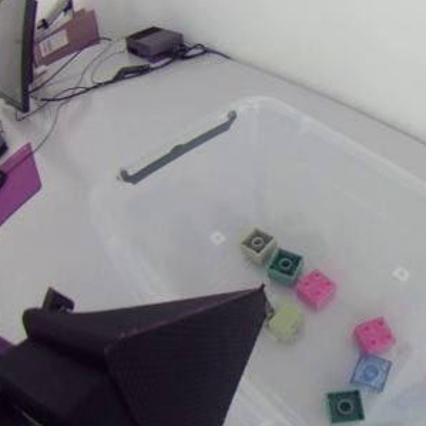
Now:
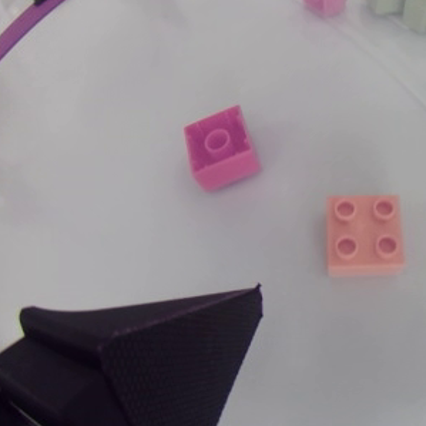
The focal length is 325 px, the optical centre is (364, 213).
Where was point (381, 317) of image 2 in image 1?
out of view
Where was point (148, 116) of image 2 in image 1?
hidden
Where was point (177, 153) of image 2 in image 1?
out of view
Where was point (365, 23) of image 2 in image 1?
hidden
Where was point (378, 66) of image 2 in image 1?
[262, 384]
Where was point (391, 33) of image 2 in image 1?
[266, 346]
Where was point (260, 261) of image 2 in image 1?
out of view
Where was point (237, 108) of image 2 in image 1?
out of view
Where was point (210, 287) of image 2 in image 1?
out of view
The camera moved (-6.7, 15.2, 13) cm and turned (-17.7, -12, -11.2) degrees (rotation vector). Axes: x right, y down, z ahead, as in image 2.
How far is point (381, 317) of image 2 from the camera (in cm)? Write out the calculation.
Same point in image 1: out of view, so can't triangulate
Depth by eye ≈ 13.8 cm
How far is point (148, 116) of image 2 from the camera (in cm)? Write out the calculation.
Same point in image 1: hidden, so can't triangulate
Depth by eye ≈ 17.1 cm
